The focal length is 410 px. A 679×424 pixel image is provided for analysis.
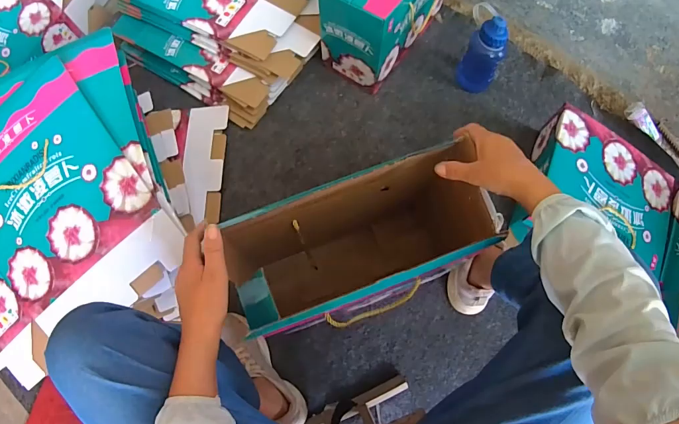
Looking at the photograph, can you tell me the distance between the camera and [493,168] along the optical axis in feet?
1.35

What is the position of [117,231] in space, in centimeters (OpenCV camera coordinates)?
(-35.9, 2.9, 59.2)

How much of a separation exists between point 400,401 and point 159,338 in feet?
1.59

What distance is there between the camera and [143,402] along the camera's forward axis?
1.082 ft

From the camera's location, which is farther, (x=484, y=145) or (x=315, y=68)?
(x=315, y=68)

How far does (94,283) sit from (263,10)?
634 mm

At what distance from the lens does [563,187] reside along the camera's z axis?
26.79 inches

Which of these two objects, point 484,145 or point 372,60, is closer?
point 484,145

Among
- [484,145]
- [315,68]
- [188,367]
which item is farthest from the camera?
[315,68]

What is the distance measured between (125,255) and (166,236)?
77 millimetres

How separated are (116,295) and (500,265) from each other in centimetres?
62.2

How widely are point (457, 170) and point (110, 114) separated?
0.54m

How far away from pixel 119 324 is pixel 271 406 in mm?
315

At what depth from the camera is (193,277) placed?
0.40m

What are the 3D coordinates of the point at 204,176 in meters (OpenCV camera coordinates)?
(-0.270, -0.073, 0.792)

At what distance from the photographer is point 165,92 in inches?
33.13

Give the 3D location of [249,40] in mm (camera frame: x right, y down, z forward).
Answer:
(-179, -357, 778)

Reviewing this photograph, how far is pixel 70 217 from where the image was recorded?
22.27 inches

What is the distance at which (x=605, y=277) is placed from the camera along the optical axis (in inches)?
11.28

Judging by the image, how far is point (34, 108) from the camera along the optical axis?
1.750 ft

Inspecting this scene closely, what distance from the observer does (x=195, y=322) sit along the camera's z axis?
38.2 centimetres

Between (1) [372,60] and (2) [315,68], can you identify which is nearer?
(1) [372,60]

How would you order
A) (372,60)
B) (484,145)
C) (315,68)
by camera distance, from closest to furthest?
(484,145) → (372,60) → (315,68)
